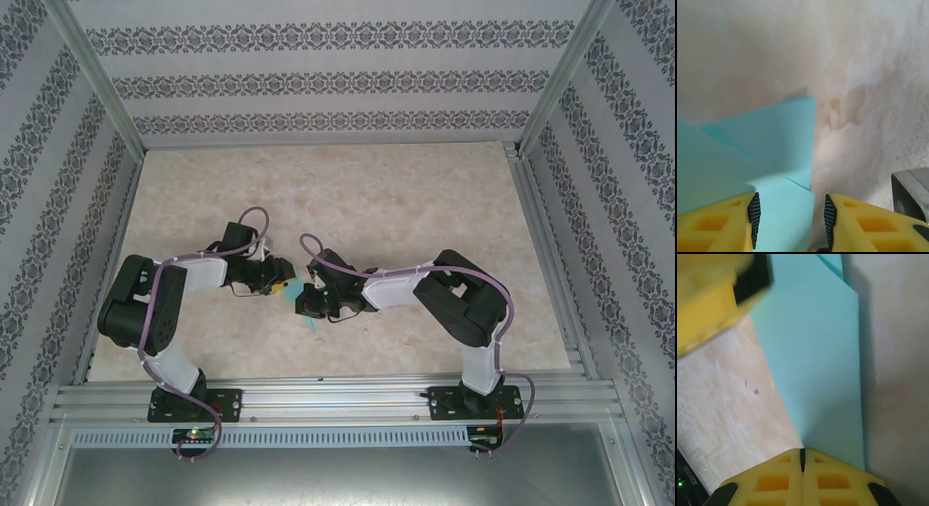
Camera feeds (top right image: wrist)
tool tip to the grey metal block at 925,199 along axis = 0.8cm.
